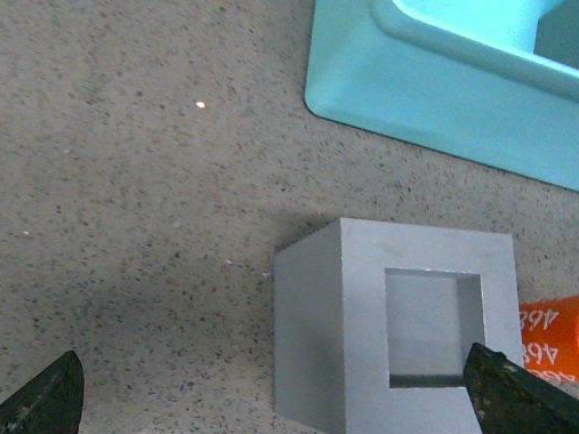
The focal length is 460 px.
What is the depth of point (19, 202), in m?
0.23
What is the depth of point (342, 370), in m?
0.18
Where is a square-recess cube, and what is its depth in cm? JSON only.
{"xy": [340, 342], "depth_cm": 18.3}
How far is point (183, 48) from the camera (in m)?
0.27
